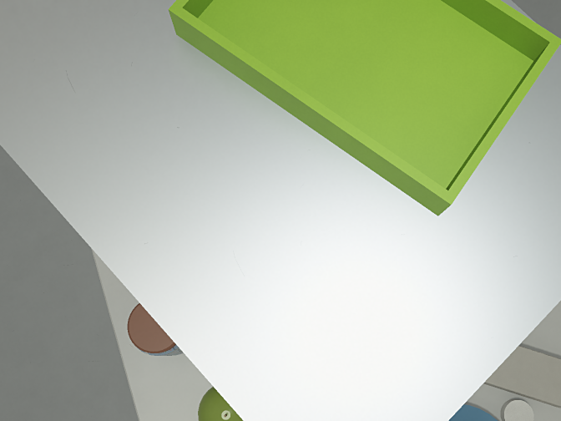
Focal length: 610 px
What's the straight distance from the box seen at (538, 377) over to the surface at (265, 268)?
Roughly 620mm in a straight line.
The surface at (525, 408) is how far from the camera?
Looks like 736mm.
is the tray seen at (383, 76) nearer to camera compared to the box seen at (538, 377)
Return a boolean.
true
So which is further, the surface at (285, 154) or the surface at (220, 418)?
The surface at (220, 418), I'd say.
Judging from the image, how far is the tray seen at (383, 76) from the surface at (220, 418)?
It's about 544mm.
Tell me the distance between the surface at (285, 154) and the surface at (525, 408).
They're about 646mm apart.
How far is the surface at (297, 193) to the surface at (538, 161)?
Roughly 95mm.
